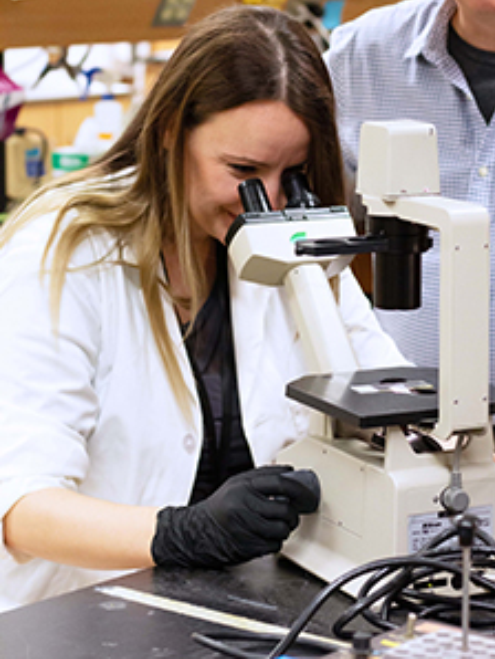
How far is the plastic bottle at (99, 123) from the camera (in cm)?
423.0
